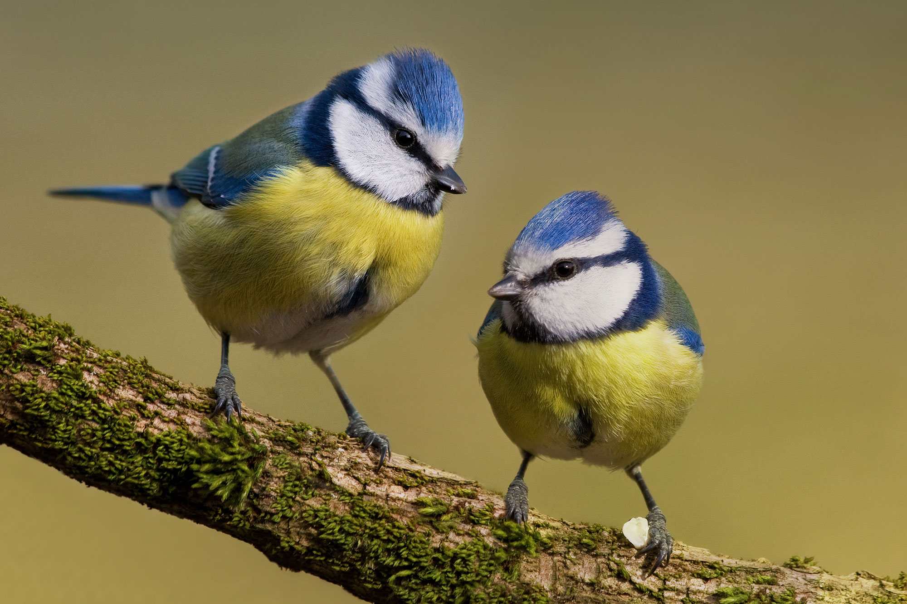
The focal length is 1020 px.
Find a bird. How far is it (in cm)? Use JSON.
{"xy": [314, 215], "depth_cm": 20.0}
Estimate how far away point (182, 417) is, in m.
0.175
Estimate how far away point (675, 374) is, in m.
0.197
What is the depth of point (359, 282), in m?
0.203
